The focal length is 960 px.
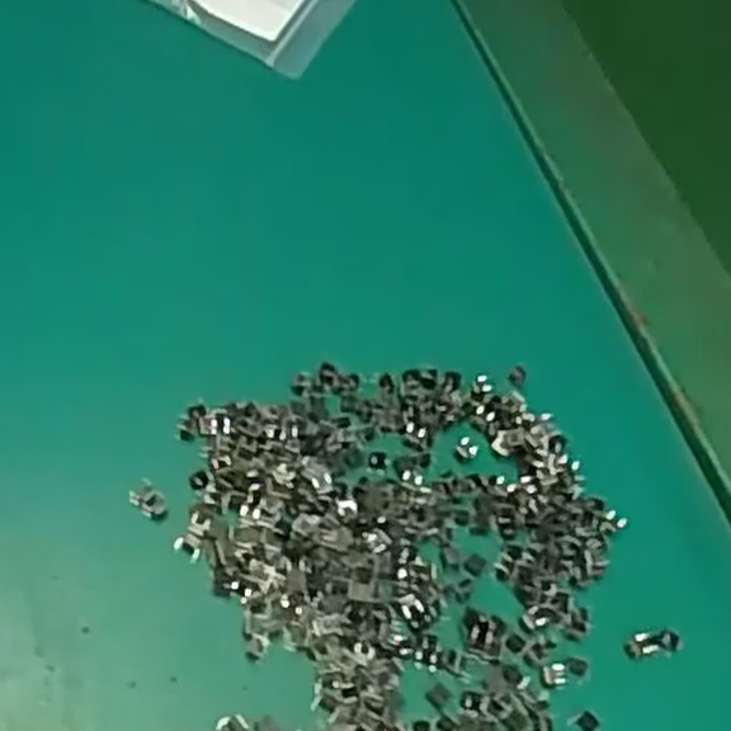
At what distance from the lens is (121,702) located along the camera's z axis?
0.278 meters

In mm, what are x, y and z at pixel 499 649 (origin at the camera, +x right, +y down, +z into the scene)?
(43, 92, 314)

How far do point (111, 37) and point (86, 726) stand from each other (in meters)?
0.357

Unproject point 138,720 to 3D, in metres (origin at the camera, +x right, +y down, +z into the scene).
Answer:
(-0.068, 0.108, 0.275)

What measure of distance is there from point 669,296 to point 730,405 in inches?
2.17

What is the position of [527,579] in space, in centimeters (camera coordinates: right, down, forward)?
(5.4, 7.4, 33.5)

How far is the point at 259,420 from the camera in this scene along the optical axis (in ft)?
1.124

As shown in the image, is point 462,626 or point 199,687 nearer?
point 199,687

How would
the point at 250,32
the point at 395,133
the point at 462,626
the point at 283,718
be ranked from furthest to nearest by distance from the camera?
1. the point at 395,133
2. the point at 250,32
3. the point at 462,626
4. the point at 283,718

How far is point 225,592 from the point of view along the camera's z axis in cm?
30.4

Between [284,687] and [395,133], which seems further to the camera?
[395,133]

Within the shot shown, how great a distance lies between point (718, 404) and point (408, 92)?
0.734ft

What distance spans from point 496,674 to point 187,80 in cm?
33.9

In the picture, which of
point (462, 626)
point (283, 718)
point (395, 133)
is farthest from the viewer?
point (395, 133)

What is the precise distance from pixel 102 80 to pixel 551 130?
0.236m

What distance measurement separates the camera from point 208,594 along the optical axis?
303 millimetres

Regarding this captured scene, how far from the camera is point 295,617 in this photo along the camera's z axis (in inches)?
11.93

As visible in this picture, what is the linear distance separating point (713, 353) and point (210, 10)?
27.2 cm

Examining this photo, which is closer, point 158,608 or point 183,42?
point 158,608

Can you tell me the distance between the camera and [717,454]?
0.389 metres

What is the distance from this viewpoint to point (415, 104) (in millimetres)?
521

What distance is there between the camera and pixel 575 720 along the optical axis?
310 millimetres

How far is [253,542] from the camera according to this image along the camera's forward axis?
317 mm
